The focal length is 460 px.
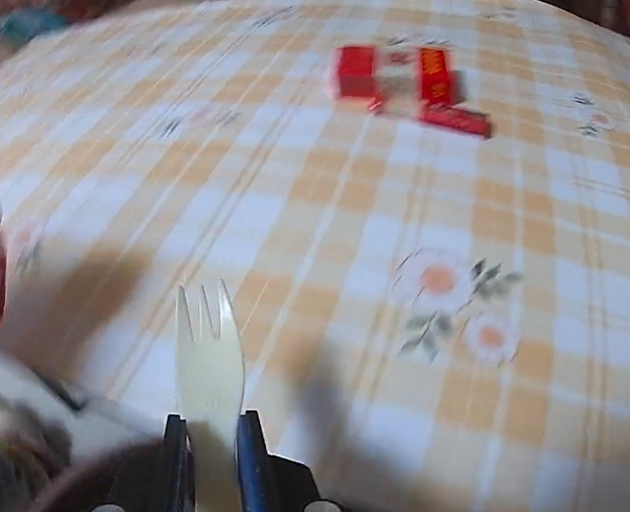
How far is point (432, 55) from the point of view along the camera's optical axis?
12.85 inches

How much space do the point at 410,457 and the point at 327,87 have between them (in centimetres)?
28.2

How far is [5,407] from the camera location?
0.60 meters

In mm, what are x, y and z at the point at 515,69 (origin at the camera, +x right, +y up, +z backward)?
(187, 169, -359)

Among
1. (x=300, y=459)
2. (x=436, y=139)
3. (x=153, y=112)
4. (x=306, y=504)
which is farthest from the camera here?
(x=153, y=112)

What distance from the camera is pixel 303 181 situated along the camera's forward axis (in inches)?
10.62

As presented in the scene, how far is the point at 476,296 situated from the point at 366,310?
0.176ft

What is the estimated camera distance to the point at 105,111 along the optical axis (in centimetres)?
37.9

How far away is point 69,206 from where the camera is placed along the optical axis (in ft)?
0.93

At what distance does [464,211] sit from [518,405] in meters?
0.11

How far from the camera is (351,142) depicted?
11.51 inches

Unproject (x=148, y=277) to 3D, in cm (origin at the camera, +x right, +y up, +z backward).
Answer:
(-8.9, -1.1, -23.1)

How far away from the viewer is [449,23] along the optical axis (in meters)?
0.44

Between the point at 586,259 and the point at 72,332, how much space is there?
0.28 metres

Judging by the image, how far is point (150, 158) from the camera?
12.15 inches

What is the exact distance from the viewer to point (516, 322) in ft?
0.64

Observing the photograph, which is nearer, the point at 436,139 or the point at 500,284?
the point at 500,284

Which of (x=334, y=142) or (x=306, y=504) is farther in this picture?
(x=334, y=142)

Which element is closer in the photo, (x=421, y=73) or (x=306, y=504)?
(x=306, y=504)

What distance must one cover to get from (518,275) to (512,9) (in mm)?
431

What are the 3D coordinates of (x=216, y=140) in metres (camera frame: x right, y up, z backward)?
(-0.067, 0.083, -0.312)

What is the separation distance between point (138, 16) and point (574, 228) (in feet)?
2.15

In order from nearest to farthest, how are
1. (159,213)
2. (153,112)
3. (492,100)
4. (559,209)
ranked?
(559,209) → (159,213) → (492,100) → (153,112)
